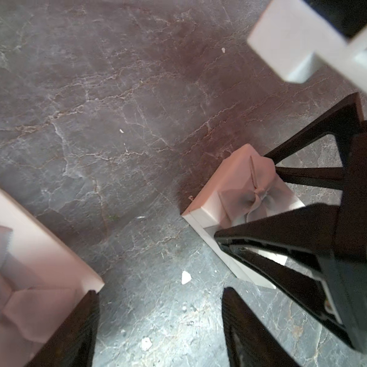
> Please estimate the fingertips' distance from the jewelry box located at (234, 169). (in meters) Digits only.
0.102
